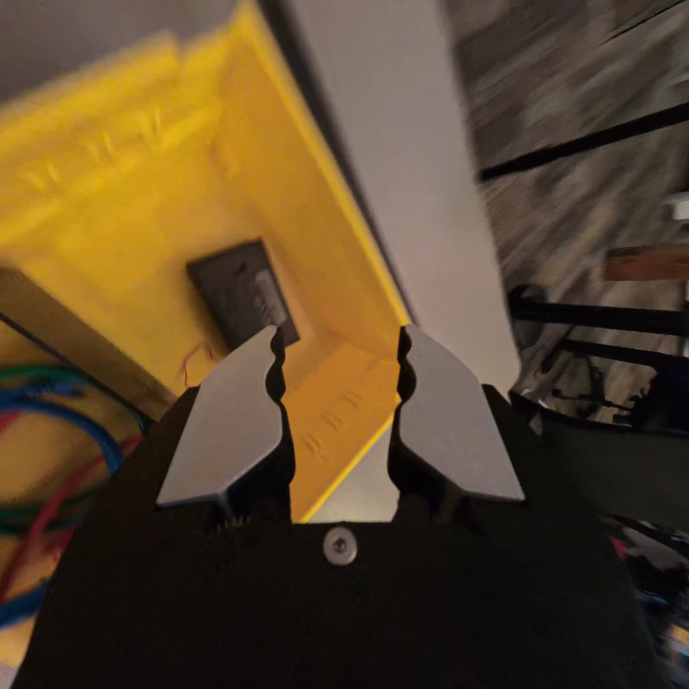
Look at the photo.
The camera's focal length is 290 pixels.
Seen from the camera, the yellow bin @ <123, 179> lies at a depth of fourteen centimetres.
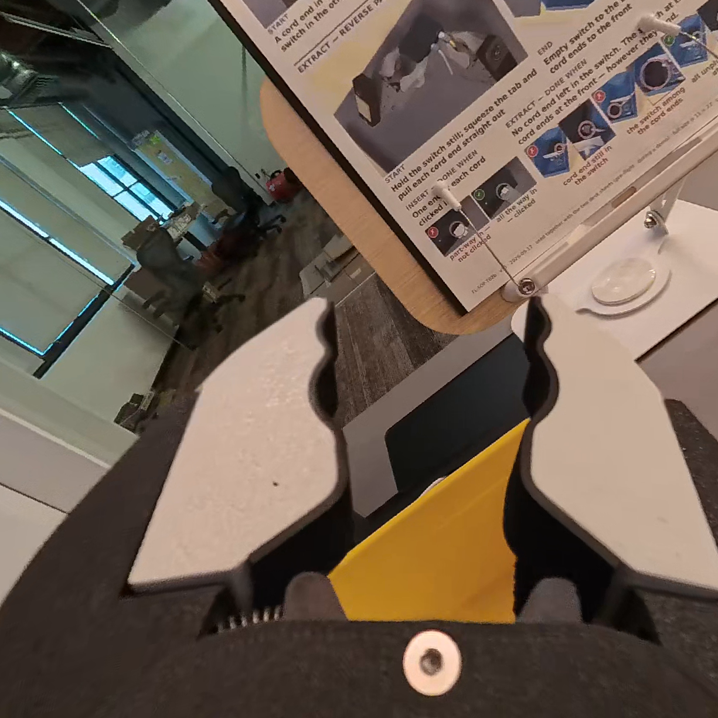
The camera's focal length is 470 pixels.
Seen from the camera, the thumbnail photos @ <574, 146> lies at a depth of thirty centimetres.
